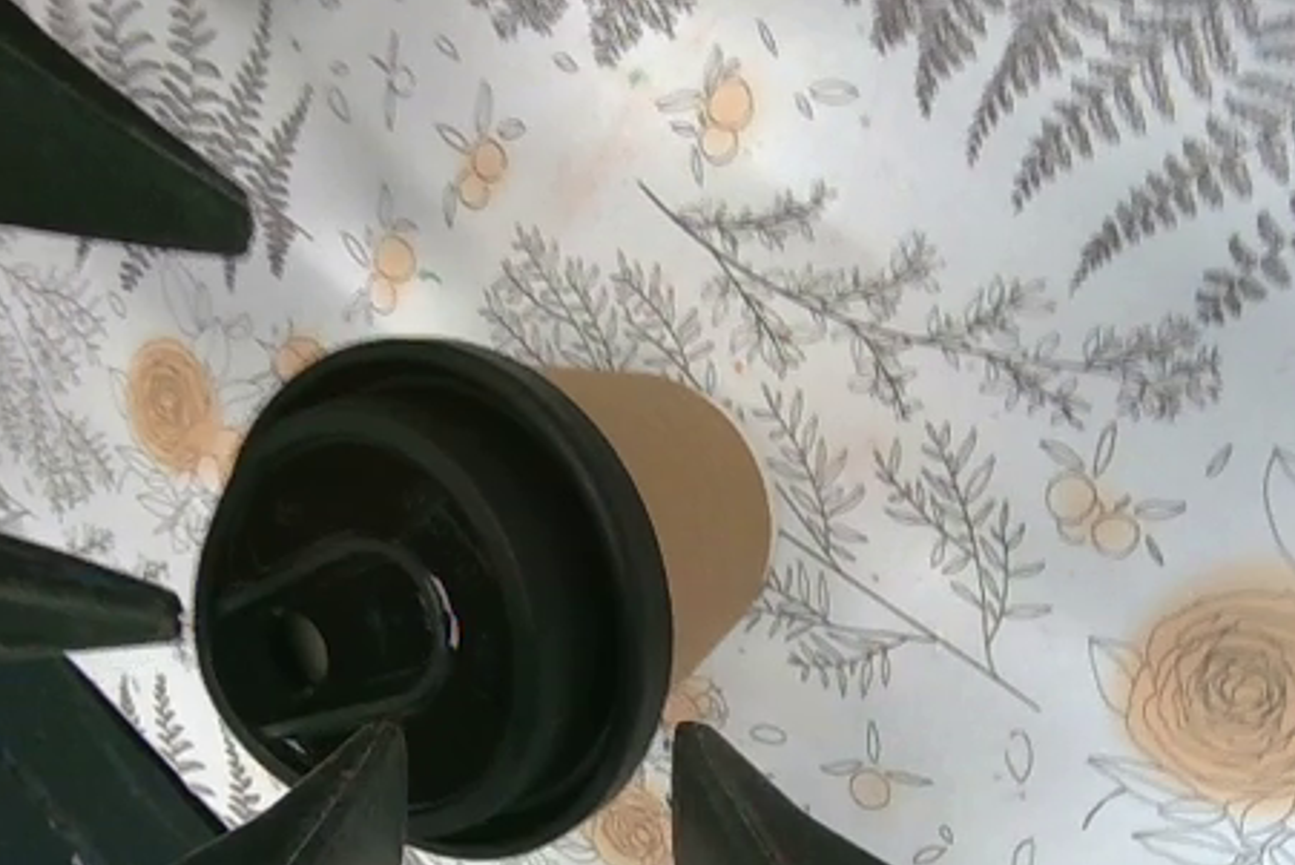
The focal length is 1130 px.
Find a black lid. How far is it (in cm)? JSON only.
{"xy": [435, 556], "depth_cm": 16.7}
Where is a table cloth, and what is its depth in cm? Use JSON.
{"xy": [1046, 216], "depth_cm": 20.6}
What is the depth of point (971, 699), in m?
0.23
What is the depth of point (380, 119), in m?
0.28
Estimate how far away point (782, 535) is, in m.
0.25
